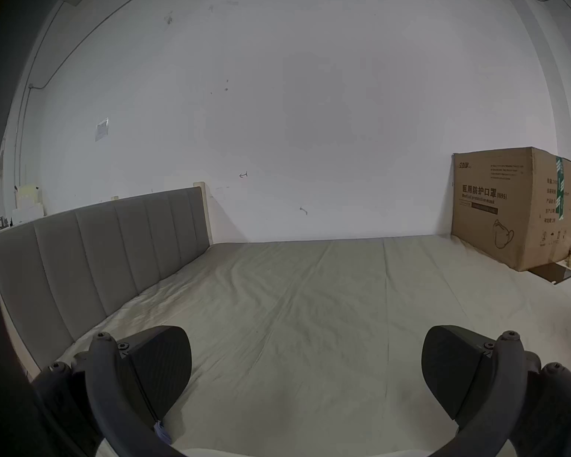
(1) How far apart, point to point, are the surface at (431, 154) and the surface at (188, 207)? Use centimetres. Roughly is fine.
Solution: around 138 cm
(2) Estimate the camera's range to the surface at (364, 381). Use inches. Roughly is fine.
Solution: around 12 in
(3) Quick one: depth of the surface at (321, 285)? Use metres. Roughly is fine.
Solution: around 0.66 m
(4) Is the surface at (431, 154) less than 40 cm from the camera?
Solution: no
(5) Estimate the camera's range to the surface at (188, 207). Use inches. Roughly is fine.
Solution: around 41 in
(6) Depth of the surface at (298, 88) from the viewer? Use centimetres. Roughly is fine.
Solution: around 100 cm
